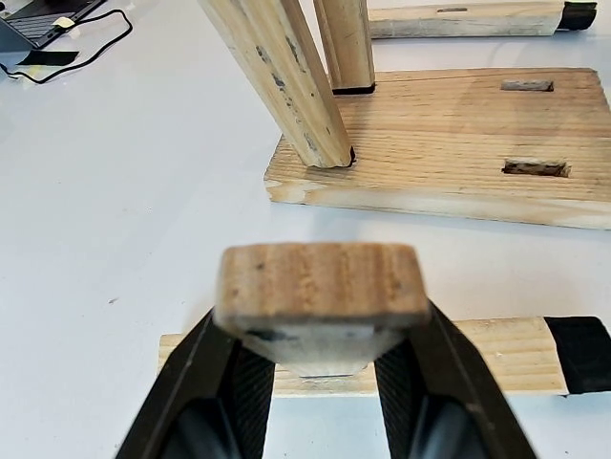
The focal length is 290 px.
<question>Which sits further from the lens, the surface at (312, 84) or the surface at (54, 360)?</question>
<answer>the surface at (54, 360)</answer>
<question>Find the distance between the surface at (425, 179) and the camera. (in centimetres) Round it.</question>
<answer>around 21 centimeters</answer>
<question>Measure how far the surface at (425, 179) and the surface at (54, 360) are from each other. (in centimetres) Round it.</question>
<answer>around 30 centimeters</answer>
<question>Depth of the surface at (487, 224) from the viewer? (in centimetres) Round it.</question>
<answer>around 20 centimeters</answer>
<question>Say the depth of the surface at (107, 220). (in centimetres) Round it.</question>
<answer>around 27 centimeters</answer>
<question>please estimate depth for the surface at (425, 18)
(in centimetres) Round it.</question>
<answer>around 31 centimeters</answer>
